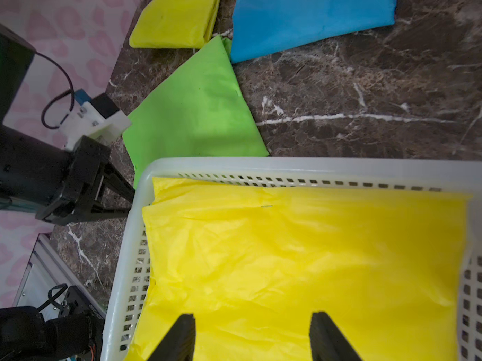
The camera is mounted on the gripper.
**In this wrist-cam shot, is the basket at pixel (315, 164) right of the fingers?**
yes

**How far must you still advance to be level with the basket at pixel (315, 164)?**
11.4 centimetres

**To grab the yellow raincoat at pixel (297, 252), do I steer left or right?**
right

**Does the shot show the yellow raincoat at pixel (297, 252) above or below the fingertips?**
above

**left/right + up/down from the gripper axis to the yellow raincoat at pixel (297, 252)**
right by 4.1 centimetres, down by 4.5 centimetres

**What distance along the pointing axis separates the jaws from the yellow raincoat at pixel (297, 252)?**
9.8 centimetres

